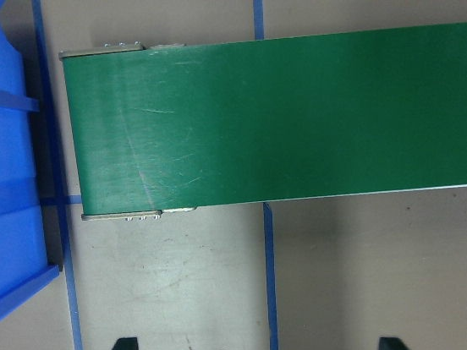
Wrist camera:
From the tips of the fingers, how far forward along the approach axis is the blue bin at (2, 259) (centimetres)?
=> 21.1 centimetres along the approach axis.
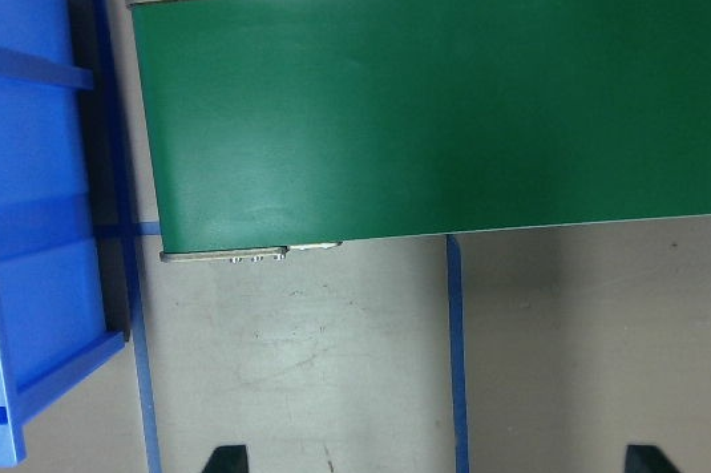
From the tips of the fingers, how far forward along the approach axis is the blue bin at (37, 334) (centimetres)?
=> 21.1 centimetres along the approach axis.
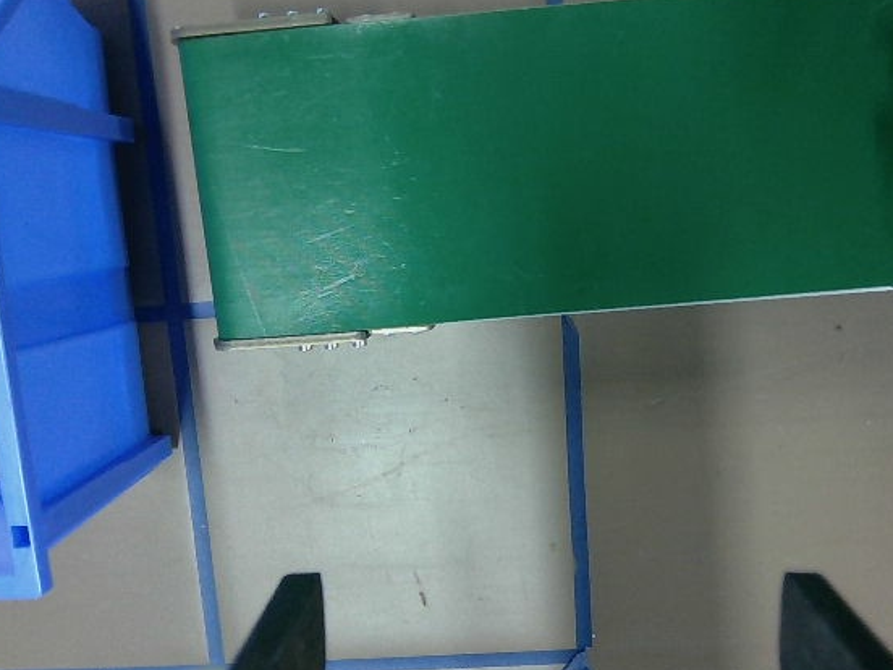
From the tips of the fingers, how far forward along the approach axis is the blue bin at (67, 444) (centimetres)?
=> 21.2 centimetres along the approach axis.
